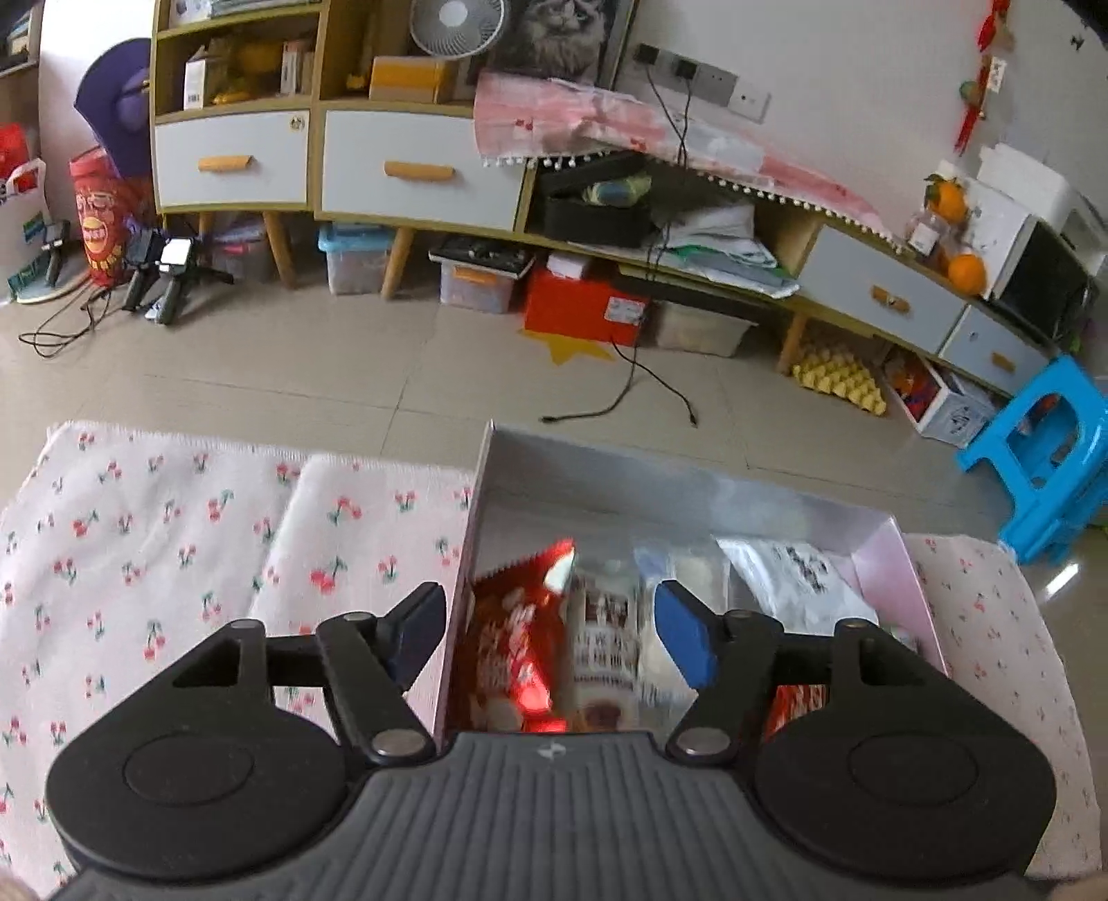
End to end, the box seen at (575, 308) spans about 22.2 cm.
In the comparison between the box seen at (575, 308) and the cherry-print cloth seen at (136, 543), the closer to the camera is the cherry-print cloth.
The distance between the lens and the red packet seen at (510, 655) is 16.9 cm.
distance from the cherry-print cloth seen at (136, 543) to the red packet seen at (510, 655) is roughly 19.0 cm
